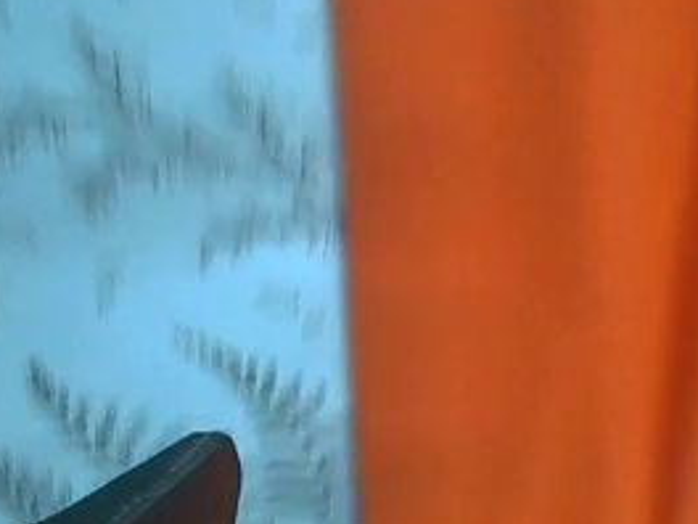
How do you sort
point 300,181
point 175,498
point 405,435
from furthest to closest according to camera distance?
point 405,435 → point 300,181 → point 175,498

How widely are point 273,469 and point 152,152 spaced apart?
2.95 inches

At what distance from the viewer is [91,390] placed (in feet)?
0.711

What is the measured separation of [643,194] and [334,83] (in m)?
0.071

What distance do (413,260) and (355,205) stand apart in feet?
0.057

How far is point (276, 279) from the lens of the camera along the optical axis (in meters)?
0.216

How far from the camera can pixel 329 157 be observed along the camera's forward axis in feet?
0.688

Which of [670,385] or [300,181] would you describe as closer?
[300,181]

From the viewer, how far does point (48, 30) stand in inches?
7.60

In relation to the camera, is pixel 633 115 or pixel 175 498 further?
pixel 633 115

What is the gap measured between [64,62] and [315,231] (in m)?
0.056

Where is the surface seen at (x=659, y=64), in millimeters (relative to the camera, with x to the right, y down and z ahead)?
(65, -41, 212)

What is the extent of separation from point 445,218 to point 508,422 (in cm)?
5.2

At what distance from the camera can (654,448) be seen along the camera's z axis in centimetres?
24.2

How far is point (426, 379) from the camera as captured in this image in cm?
22.9

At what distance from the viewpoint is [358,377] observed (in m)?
0.227

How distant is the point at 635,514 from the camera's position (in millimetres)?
249

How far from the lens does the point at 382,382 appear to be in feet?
0.747

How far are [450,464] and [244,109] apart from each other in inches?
3.67

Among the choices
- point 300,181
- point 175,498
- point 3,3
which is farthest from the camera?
point 300,181

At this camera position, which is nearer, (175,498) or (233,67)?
(175,498)

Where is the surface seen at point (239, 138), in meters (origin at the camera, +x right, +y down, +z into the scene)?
(-0.020, -0.023, 0.205)

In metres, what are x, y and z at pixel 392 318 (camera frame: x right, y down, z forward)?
(0.010, 0.012, 0.223)
